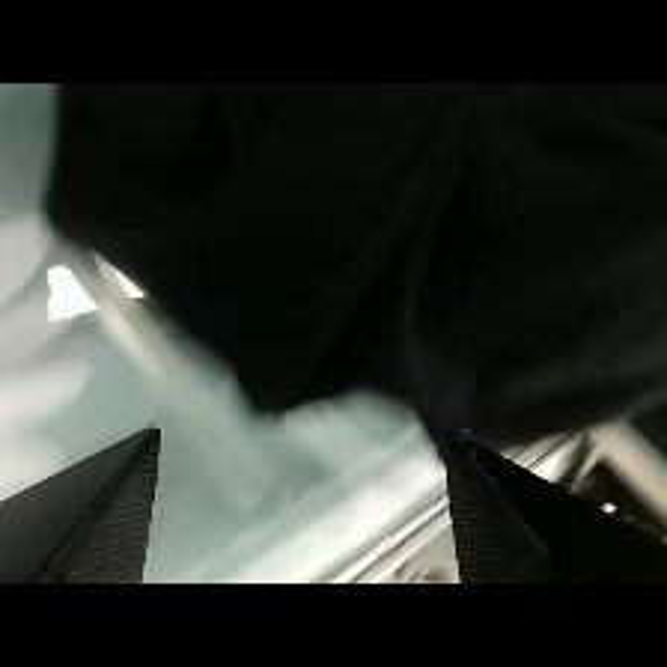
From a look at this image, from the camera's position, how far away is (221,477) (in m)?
0.240

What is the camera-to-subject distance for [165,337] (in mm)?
188

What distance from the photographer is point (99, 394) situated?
0.596 ft

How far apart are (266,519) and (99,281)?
0.142 meters

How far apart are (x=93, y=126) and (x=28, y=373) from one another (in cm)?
5.8

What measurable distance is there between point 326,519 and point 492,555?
22.1cm

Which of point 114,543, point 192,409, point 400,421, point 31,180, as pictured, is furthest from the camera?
point 400,421

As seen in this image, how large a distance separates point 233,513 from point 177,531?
0.084ft

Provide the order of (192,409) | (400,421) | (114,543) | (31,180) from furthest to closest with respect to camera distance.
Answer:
1. (400,421)
2. (192,409)
3. (31,180)
4. (114,543)

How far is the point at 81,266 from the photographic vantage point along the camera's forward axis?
159 millimetres

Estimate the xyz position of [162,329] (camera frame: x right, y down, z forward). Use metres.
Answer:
(-0.038, -0.004, 0.185)

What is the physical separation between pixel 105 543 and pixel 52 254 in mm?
80

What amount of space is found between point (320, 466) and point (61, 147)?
0.573 feet

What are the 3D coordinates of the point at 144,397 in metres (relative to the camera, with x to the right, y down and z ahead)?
(-0.045, 0.014, 0.194)

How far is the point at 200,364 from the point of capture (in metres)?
0.204

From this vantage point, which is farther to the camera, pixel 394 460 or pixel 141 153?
pixel 394 460

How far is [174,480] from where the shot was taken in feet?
0.731

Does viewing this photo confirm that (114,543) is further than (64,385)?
No

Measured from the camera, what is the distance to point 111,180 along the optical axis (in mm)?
153

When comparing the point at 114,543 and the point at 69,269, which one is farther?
the point at 69,269

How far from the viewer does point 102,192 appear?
0.502ft

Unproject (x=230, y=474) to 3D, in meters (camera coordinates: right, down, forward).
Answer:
(-0.027, 0.044, 0.243)

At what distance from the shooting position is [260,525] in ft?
0.903
